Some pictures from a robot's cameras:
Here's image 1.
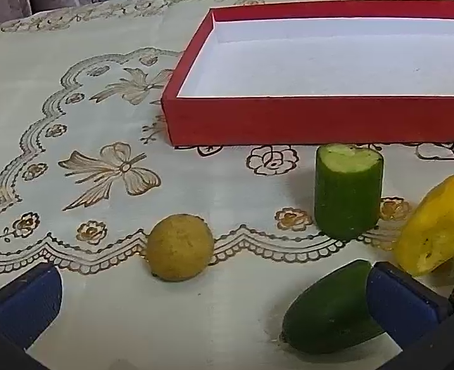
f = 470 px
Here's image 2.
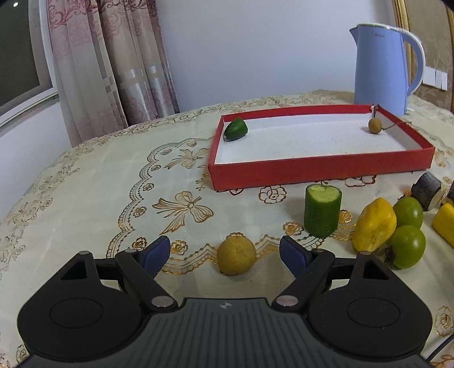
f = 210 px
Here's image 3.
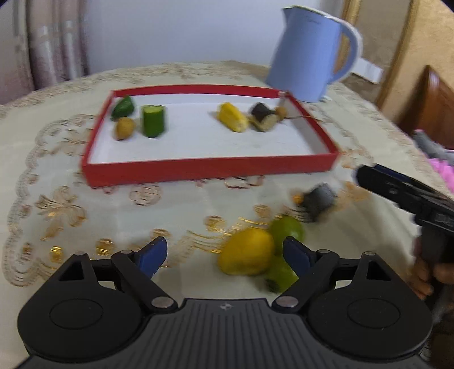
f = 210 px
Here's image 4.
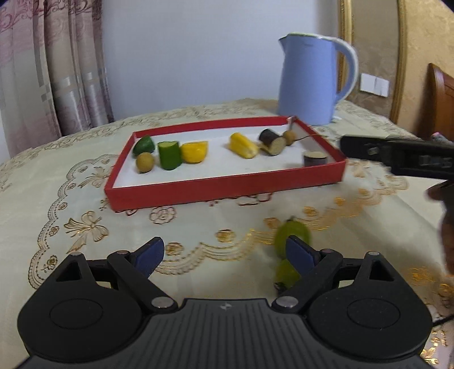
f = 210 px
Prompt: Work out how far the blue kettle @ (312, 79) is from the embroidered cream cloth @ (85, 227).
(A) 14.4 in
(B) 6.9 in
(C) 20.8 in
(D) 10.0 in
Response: (C)

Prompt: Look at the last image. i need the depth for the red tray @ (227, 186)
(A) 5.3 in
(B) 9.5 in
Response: (B)

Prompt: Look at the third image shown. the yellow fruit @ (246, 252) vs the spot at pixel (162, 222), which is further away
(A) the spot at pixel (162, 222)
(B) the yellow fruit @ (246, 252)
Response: (A)

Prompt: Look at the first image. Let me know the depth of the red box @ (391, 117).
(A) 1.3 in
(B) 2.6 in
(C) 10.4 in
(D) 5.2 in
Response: (C)

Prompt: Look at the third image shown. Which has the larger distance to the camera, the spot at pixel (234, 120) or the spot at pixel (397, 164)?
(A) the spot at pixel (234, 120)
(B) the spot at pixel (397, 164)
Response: (B)

